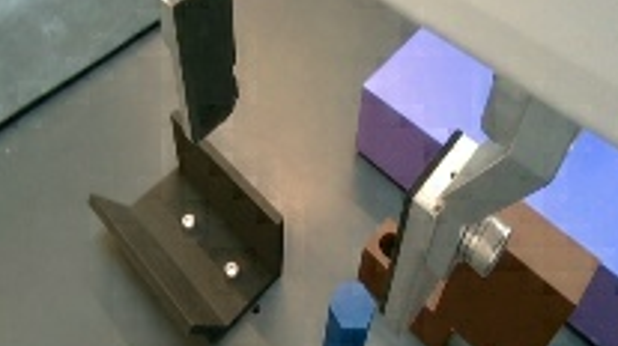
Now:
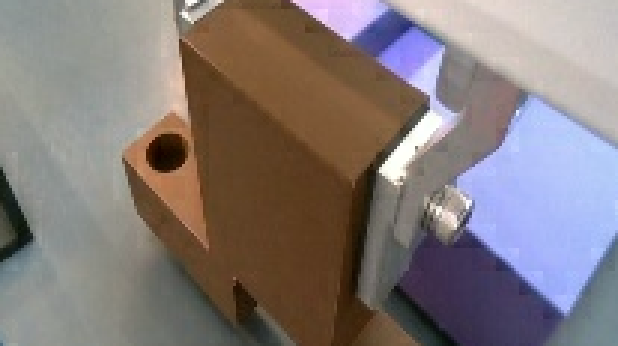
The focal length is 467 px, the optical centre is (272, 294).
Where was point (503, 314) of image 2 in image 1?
[612, 310]
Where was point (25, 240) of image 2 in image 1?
[278, 275]
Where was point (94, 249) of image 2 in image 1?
[324, 279]
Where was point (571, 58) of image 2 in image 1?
on the gripper
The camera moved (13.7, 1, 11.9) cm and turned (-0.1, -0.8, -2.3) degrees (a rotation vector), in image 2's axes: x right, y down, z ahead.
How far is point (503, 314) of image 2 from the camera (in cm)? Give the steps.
Match in image 1: (612, 310)
Lens distortion: small
Without the rotation = (612, 310) rotated by (0.1, 0.8, 2.3) degrees = (621, 323)
Parallax in x = 621 − 503 = 118 px
Pixels from centre = 621 − 272 = 349 px
Depth = (focal length × move right − pixels from centre × move ahead) / parallax = (467 × 13.7 − 349 × 11.9) / 118 = (6397.9 − 4153.1) / 118 = 2244.8 / 118 = 19.0 cm
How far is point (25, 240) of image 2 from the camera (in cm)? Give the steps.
Match in image 1: (278, 275)
Lens distortion: small, but non-square pixels can throw off triangulation
Depth ≈ 23.8 cm
